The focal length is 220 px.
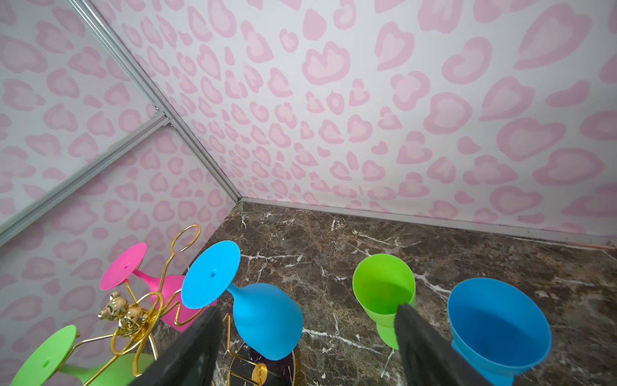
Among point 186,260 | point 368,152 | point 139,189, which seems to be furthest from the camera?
point 186,260

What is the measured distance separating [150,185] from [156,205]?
0.220ft

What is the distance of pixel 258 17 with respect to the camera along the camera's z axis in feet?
1.34

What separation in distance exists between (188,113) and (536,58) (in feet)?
2.70

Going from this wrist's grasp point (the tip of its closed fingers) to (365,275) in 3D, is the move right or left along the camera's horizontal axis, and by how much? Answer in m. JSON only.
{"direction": "right", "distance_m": 0.092}

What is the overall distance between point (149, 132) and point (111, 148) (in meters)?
0.11

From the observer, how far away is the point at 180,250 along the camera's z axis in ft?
2.67

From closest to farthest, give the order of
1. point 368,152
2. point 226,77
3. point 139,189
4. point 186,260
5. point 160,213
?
point 368,152
point 226,77
point 139,189
point 160,213
point 186,260

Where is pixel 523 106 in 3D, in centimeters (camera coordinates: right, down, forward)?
(31.6, -11.9, 31.4)

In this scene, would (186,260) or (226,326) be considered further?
(186,260)

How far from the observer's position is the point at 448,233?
476mm

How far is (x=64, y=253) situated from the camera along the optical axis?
0.58 meters

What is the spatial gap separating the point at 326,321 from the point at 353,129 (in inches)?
15.39

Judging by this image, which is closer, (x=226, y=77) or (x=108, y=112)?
(x=226, y=77)

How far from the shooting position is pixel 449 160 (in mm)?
419

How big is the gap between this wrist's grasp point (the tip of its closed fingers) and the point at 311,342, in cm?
42.0

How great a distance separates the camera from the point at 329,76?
1.379ft

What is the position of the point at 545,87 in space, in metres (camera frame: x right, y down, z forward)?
(0.321, -0.135, 0.290)

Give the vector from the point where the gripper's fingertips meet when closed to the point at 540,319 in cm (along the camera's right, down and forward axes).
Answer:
(23.6, 6.7, 12.2)

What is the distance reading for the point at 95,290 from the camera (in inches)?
24.96

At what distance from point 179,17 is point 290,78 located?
28.9 centimetres

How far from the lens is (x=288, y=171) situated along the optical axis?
68.9cm

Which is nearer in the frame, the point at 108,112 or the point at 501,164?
the point at 501,164

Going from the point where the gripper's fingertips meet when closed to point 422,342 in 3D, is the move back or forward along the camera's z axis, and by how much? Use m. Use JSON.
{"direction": "back", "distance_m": 0.024}

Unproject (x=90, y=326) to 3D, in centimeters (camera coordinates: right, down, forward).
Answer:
(-63.3, 36.3, 63.0)

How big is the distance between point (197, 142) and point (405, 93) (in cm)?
72.5

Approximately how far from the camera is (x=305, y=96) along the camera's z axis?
18.67 inches
